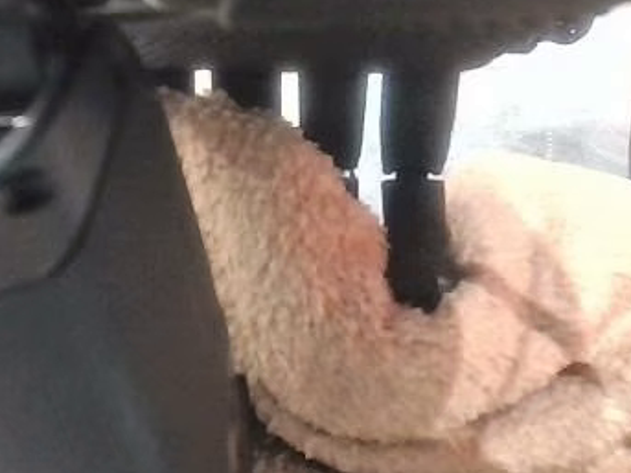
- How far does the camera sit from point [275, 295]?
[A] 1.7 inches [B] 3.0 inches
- B
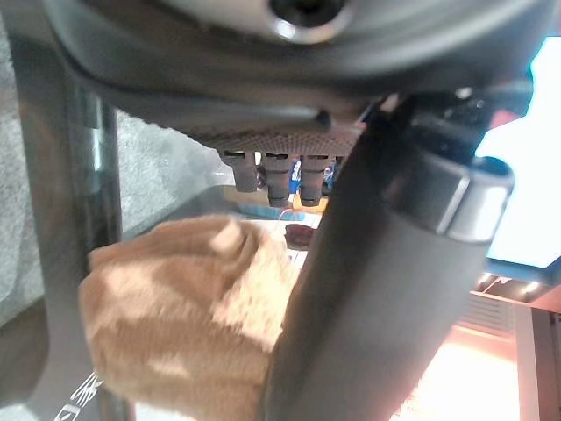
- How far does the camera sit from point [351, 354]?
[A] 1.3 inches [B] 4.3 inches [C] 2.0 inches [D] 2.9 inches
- D
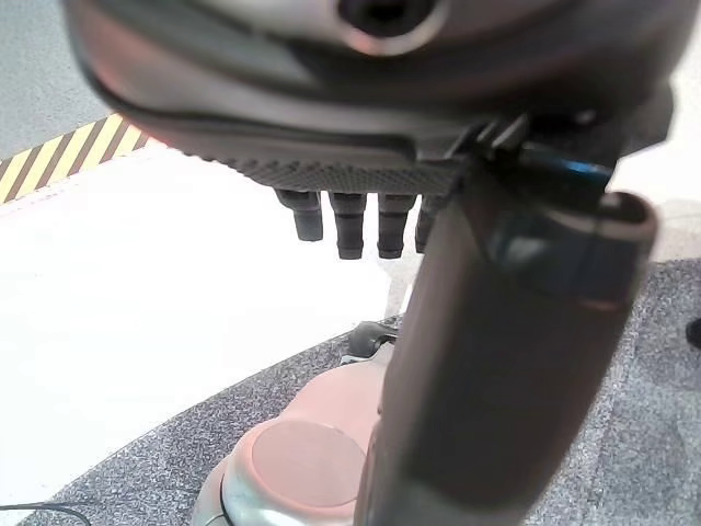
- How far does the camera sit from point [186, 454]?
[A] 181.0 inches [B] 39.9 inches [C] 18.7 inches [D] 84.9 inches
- C
